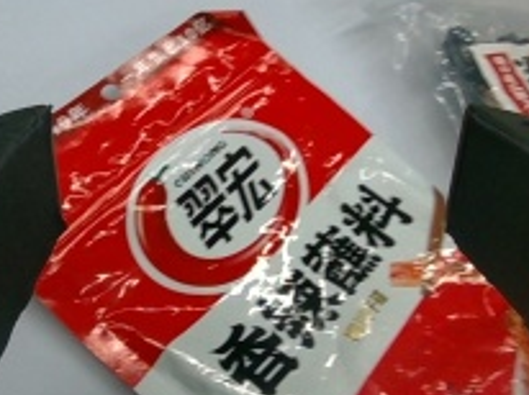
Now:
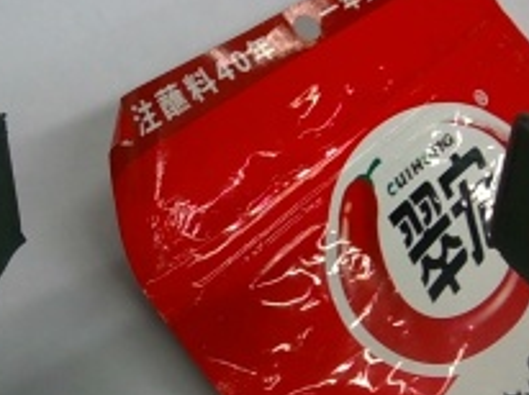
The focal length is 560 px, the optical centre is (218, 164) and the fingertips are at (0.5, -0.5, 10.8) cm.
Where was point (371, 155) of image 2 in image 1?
[161, 163]
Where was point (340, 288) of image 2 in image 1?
[139, 250]
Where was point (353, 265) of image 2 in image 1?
[147, 234]
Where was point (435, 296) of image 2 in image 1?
[210, 245]
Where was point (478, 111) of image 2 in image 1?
[245, 121]
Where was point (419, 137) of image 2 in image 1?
[200, 146]
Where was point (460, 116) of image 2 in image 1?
[232, 127]
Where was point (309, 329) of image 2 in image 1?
[120, 277]
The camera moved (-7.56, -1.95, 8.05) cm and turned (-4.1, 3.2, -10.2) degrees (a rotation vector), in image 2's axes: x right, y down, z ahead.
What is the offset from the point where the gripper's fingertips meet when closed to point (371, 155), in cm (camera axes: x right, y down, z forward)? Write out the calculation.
In image 1: (161, 163)
Lens distortion: small
Corrected for the turn = (161, 163) rotated by (4.1, -3.2, 10.2) degrees = (134, 110)
Parallax in x = 134 − 371 = -237 px
Pixels from centre = 134 − 218 = -84 px
Depth = (focal length × move right − pixels from centre × move ahead) / parallax = (560 × (-7.56) − (-84) × 8.05) / (-237) = (-4233.6 − (-676.2)) / (-237) = -3557.4 / (-237) = 15.0 cm
Right of the camera = (x − centre x) × depth / focal length = (371 − 218) × 15.0 / 560 = 4.1 cm
Down from the camera = (y − centre y) × depth / focal length = (155 − 164) × 15.0 / 560 = -0.2 cm
Offset = (right, down, depth) − fingertips = (4.1, -0.2, 15.0) − (0.5, -0.5, 10.8) = (3.6, 0.3, 4.2) cm
If I closed now, would that point be between the fingertips? no
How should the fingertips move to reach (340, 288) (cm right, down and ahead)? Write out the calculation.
In image 1: (139, 250)
Lens distortion: small
Corrected for the turn = (139, 250) rotated by (4.1, -3.2, 10.2) degrees = (97, 192)
Parallax in x = 97 − 340 = -243 px
Pixels from centre = 97 − 218 = -121 px
Depth = (focal length × move right − pixels from centre × move ahead) / parallax = (560 × (-7.56) − (-121) × 8.05) / (-243) = (-4233.6 − (-974.05)) / (-243) = -3259.55 / (-243) = 13.4 cm
Right of the camera = (x − centre x) × depth / focal length = (340 − 218) × 13.4 / 560 = 2.9 cm
Down from the camera = (y − centre y) × depth / focal length = (288 − 164) × 13.4 / 560 = 3.0 cm
Offset = (right, down, depth) − fingertips = (2.9, 3.0, 13.4) − (0.5, -0.5, 10.8) = (2.4, 3.5, 2.6) cm
If I closed now, would that point be between the fingertips? no
